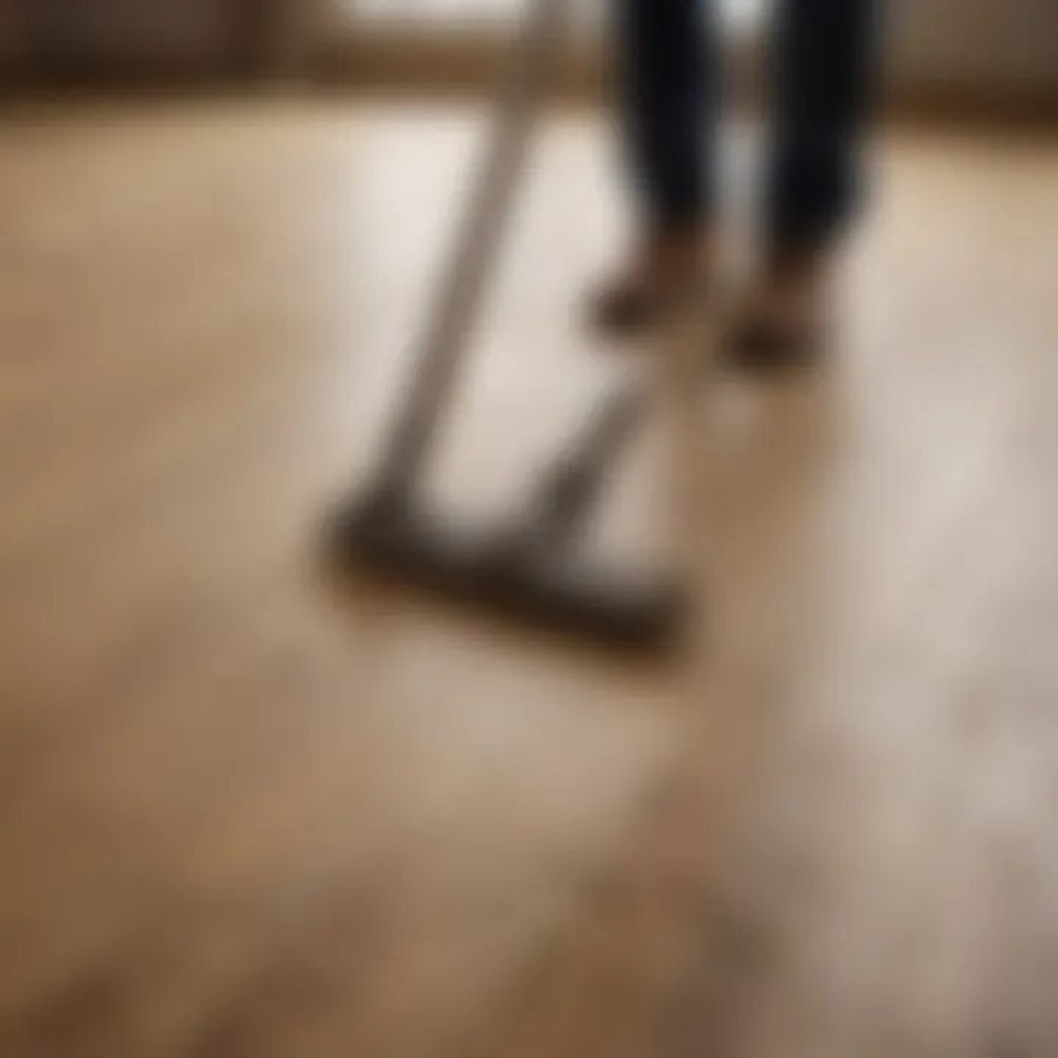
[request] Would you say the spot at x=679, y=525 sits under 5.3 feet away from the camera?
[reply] no
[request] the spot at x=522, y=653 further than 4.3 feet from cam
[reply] yes
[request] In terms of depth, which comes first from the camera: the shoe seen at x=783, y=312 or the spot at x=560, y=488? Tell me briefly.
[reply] The spot at x=560, y=488 is nearer.
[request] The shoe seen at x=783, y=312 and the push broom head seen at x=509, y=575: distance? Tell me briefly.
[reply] Around 2.2 feet.
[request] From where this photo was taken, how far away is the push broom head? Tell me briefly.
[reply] 8.1 feet from the camera.
